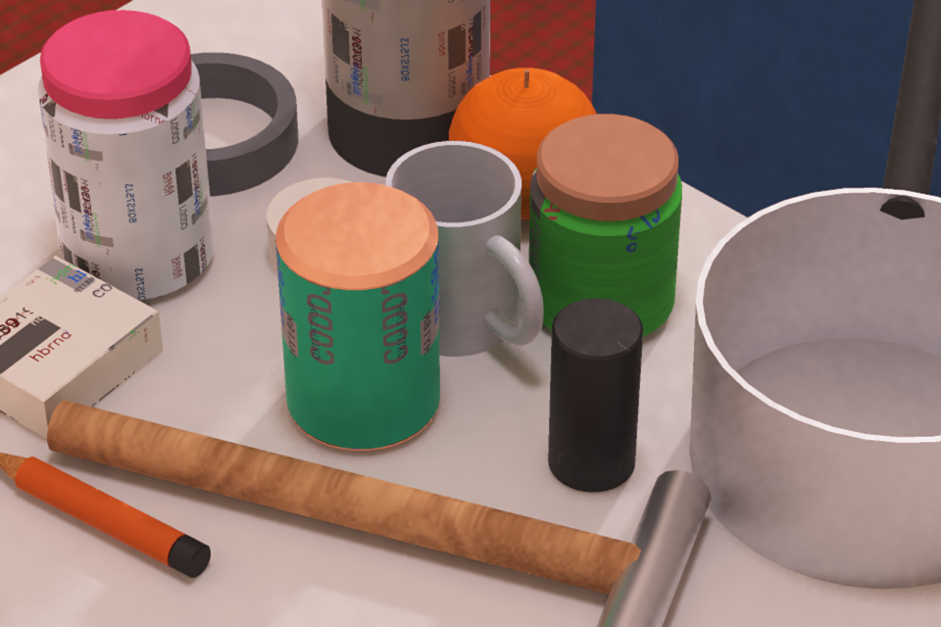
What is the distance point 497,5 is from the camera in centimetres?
268.9

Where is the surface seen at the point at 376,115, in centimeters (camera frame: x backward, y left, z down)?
(-133.7, 4.9, -10.4)

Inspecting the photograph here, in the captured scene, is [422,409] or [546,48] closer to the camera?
[422,409]

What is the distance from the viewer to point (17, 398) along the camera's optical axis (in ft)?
3.97

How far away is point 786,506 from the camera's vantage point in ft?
3.70

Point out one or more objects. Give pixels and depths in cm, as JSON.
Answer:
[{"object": "mug", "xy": [474, 248], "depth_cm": 121.4}, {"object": "marker", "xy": [108, 514], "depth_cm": 115.9}]

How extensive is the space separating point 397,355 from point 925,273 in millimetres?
261

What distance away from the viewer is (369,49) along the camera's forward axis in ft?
4.30

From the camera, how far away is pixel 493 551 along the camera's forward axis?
3.740 ft

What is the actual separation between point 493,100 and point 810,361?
208 millimetres

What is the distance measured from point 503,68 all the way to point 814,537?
1520 mm

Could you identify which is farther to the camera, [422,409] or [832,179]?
[832,179]

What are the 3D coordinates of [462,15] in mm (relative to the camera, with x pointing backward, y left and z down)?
(-1305, 4, -152)

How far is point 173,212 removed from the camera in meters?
1.25

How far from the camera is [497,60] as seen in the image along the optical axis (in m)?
2.62

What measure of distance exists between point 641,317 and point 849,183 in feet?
1.89

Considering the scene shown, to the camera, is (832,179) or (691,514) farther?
(832,179)

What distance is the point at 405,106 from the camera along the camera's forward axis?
1330mm
